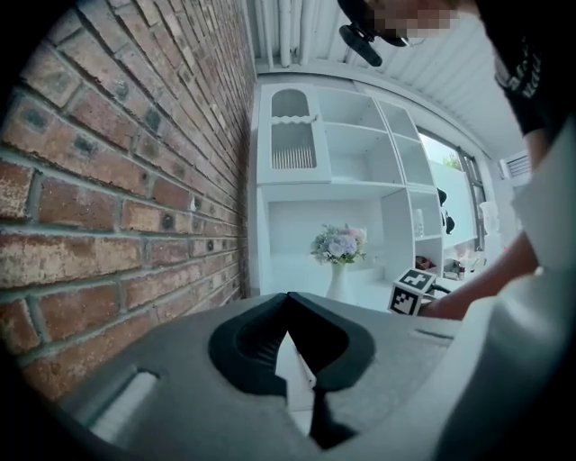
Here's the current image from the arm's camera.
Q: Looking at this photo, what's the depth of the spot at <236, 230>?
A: Approximately 62.3 centimetres
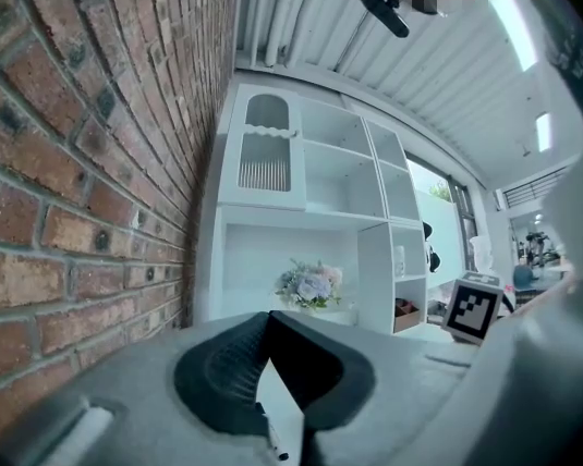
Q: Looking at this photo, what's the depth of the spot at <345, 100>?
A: Approximately 135.8 centimetres
